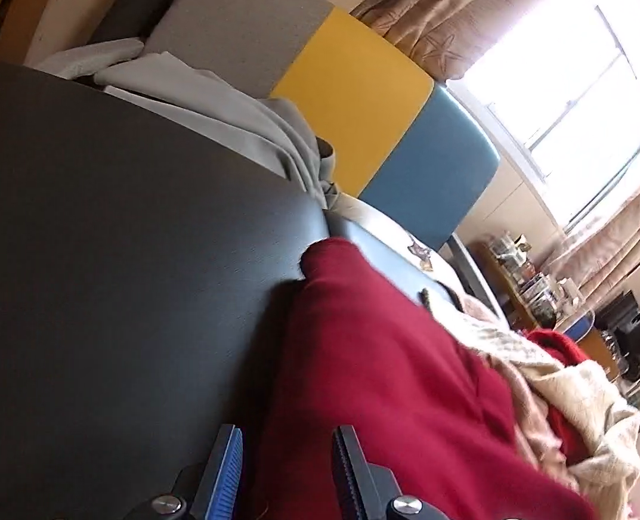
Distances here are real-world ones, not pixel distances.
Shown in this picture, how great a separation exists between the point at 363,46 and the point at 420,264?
64.8 centimetres

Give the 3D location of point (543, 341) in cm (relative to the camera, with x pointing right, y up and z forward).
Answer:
(46.8, -14.2, 65.5)

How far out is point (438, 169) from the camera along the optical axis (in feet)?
3.735

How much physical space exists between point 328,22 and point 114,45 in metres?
0.563

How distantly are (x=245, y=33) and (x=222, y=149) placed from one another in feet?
2.015

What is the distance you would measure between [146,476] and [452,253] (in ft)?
4.111

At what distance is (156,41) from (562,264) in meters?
1.953

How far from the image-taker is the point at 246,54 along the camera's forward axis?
88.8 cm

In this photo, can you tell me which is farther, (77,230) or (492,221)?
(492,221)

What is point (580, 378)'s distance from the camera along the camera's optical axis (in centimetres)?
53.2

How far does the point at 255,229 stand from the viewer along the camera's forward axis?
0.384m

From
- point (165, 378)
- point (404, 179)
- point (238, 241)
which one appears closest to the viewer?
point (165, 378)

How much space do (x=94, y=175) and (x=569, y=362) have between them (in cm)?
81.0

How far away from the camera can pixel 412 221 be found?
1.193 metres

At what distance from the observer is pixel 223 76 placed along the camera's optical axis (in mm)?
896

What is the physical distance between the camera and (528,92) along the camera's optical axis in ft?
4.376

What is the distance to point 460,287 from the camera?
1.070m

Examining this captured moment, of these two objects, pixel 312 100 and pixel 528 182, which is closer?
pixel 312 100

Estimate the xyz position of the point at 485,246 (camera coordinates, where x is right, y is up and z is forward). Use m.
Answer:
(0.778, 0.093, 1.630)

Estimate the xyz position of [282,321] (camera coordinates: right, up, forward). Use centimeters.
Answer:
(-3.1, -5.1, 30.4)

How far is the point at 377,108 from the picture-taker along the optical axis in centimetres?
100.9

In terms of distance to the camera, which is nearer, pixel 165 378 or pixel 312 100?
pixel 165 378

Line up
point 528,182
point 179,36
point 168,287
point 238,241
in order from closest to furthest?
point 168,287, point 238,241, point 179,36, point 528,182
